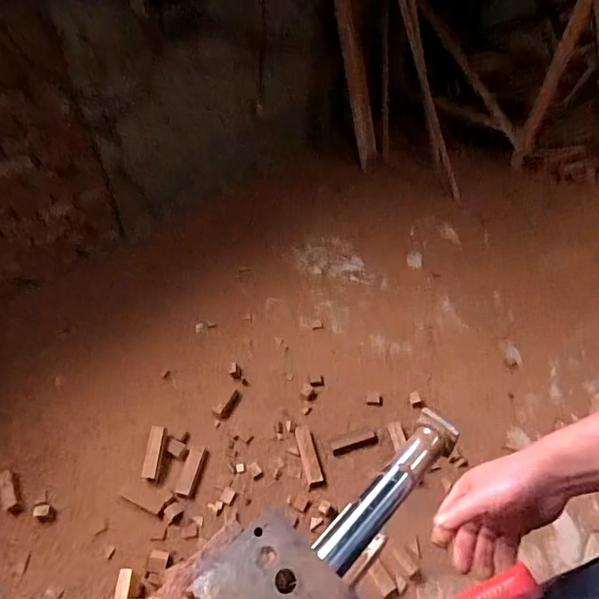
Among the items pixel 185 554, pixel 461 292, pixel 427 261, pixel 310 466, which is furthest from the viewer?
pixel 427 261

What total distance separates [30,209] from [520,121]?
76.55 inches

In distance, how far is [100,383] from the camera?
1.573 meters

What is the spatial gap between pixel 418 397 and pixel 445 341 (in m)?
0.263

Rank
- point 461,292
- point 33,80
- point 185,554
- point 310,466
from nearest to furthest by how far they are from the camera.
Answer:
1. point 185,554
2. point 310,466
3. point 33,80
4. point 461,292

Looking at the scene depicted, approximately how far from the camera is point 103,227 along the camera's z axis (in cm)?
190.2

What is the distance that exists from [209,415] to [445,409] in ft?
2.367

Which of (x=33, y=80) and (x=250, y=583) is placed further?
(x=33, y=80)

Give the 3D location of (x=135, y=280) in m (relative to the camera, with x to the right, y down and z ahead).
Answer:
(-0.730, -0.084, 2.104)

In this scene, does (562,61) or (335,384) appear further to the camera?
(562,61)

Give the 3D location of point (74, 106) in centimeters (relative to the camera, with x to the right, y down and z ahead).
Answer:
(-74.1, -63.4, 155.9)

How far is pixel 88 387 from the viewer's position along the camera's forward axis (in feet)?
5.121

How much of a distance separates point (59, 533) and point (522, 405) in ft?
4.460

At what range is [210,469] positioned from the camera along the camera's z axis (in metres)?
1.317

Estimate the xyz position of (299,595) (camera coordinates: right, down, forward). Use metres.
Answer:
(0.000, 0.249, 0.399)

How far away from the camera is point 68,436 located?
146.3cm

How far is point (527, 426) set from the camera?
142.5 cm

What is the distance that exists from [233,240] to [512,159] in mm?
1267

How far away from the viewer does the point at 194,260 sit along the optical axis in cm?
222.1

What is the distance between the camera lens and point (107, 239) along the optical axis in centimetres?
194.9

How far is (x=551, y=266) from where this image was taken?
6.822 feet

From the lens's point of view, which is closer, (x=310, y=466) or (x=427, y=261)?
(x=310, y=466)

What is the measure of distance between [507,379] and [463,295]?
0.354 metres
